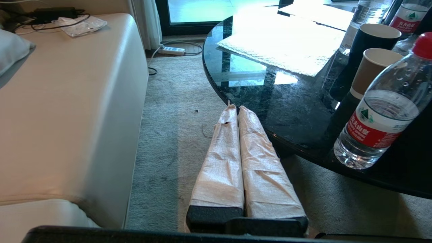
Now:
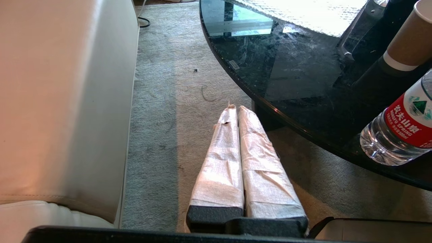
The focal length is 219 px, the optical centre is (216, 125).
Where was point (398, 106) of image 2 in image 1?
[353, 116]
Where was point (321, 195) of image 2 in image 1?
[317, 225]
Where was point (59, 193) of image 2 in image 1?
[80, 195]
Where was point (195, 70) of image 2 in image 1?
[196, 111]
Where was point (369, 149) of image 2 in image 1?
[341, 157]
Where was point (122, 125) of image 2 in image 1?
[131, 151]
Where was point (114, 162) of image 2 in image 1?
[123, 183]
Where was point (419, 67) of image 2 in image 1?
hidden
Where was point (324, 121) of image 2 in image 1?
[305, 137]
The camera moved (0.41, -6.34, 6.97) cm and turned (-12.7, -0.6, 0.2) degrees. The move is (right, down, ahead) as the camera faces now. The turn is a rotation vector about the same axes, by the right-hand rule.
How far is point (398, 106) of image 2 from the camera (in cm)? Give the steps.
Match in image 1: (353, 116)
Lens distortion: small
Corrected for the turn = (353, 116) rotated by (12.7, 0.6, -0.2) degrees = (361, 65)
Parallax in y = 65 − 106 = -41 px
Pixels from centre = 65 − 125 = -60 px
Depth = (focal length × move down − pixels from centre × move ahead) / parallax = (219 × (-6.34) − (-60) × 6.97) / (-41) = (-1388.46 − (-418.2)) / (-41) = -970.26 / (-41) = 23.7 cm
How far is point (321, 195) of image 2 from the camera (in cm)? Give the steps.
Match in image 1: (317, 225)
Lens distortion: small
Corrected for the turn = (317, 225) rotated by (12.7, 0.6, -0.2) degrees = (313, 171)
Parallax in y = 171 − 195 = -24 px
Pixels from centre = 171 − 125 = 46 px
Depth = (focal length × move down − pixels from centre × move ahead) / parallax = (219 × (-6.34) − 46 × 6.97) / (-24) = (-1388.46 − 320.62) / (-24) = -1709.08 / (-24) = 71.2 cm
